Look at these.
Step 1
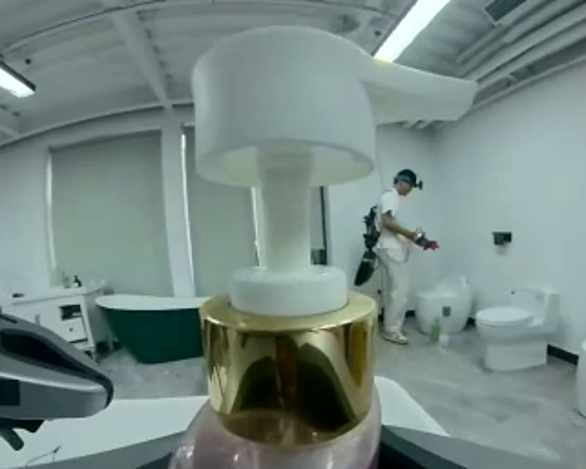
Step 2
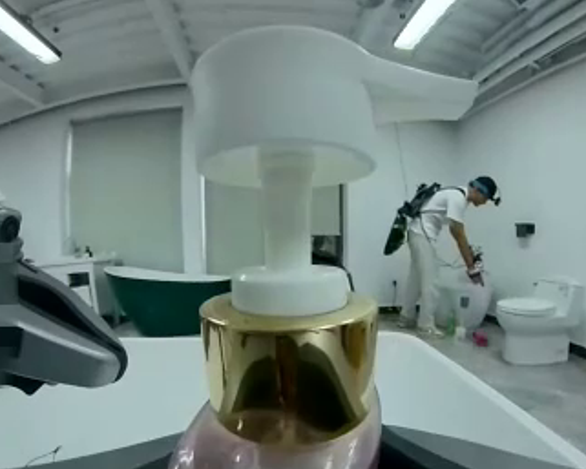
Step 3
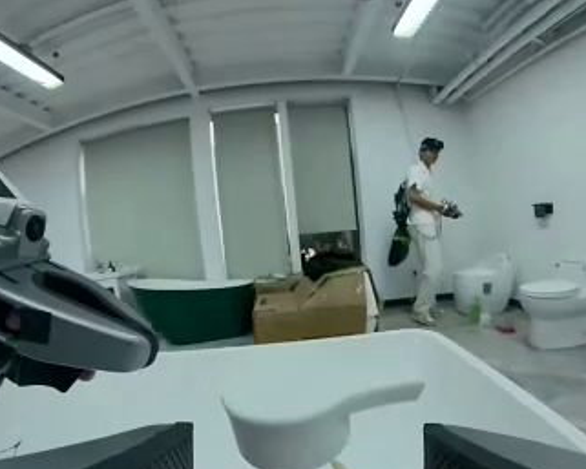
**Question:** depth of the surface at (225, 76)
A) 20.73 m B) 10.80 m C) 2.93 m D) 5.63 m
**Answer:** C)

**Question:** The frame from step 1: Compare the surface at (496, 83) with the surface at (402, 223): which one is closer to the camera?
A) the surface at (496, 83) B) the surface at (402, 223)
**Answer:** A)

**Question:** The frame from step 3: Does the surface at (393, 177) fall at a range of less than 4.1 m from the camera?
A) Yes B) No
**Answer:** A)

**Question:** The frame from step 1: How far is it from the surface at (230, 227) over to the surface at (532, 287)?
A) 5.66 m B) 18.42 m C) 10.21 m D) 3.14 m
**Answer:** D)

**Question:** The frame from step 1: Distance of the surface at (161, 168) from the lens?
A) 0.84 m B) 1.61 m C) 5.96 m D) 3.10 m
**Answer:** D)

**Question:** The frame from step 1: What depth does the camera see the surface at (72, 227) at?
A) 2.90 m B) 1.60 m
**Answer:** A)

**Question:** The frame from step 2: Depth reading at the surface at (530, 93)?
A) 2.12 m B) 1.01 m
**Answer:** A)

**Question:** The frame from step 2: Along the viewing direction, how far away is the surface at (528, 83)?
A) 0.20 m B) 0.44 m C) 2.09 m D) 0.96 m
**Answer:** C)

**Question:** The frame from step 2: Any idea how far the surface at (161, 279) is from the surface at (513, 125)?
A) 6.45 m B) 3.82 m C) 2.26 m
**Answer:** B)

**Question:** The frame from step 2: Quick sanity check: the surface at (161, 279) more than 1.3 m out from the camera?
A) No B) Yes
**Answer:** B)

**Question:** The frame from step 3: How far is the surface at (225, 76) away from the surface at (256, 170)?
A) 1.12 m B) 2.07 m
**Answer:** A)

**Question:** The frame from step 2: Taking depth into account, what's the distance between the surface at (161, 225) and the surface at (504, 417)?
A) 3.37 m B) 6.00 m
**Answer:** A)

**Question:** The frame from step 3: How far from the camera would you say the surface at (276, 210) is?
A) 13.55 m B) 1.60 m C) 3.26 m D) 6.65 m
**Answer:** C)

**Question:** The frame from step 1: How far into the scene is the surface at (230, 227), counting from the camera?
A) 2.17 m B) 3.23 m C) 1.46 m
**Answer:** B)

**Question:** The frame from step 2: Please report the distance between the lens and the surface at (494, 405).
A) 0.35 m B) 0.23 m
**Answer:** A)

